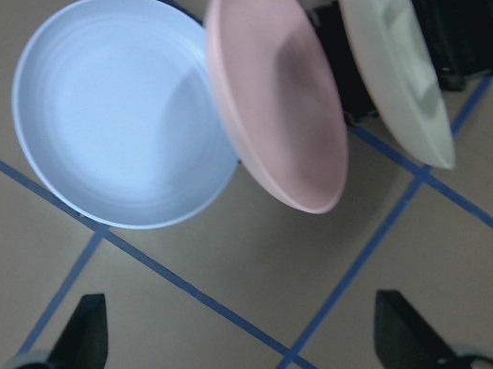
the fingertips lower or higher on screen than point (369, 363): higher
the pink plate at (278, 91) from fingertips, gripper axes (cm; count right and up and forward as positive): [5.0, 7.8, 23.1]
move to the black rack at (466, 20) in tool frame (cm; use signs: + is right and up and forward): [23.3, 14.5, 27.3]
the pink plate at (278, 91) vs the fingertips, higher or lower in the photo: higher
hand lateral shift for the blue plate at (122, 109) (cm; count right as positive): -9.5
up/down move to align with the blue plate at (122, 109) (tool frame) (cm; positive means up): 6.1
